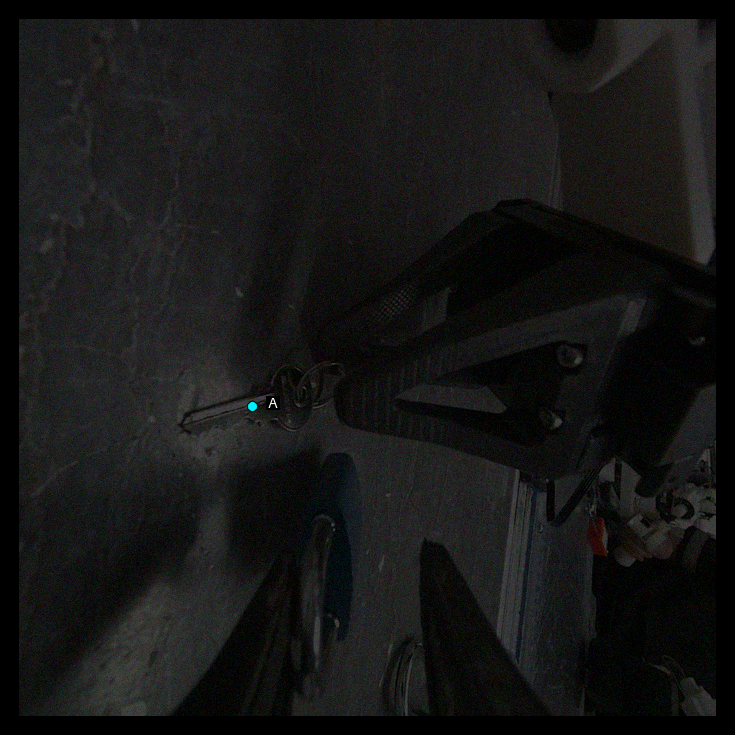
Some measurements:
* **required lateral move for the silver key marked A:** Left.
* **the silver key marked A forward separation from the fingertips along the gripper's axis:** 3 cm.
